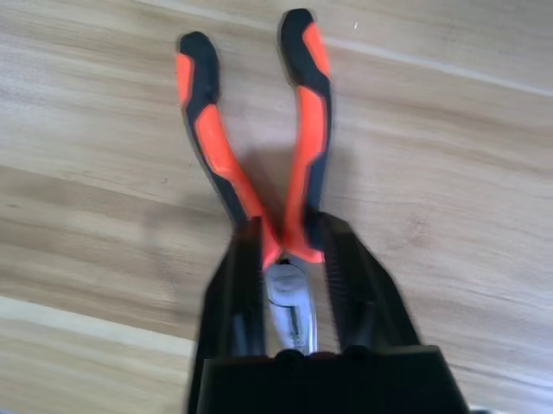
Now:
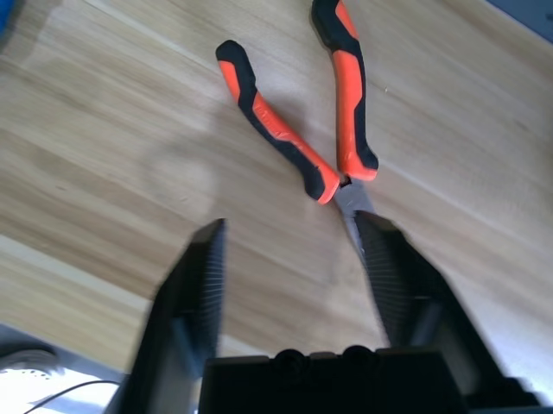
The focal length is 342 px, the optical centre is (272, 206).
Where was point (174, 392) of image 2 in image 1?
on the gripper
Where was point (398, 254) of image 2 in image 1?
on the gripper
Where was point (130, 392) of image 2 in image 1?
on the gripper
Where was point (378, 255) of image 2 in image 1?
on the gripper
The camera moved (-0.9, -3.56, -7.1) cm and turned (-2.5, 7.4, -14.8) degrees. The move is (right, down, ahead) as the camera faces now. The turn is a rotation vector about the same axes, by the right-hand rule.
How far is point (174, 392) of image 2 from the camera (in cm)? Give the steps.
Match in image 1: it moves with the camera, so can't triangulate
Depth ≈ 7.5 cm
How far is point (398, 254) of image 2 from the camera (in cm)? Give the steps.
Match in image 1: it moves with the camera, so can't triangulate
Depth ≈ 10.2 cm
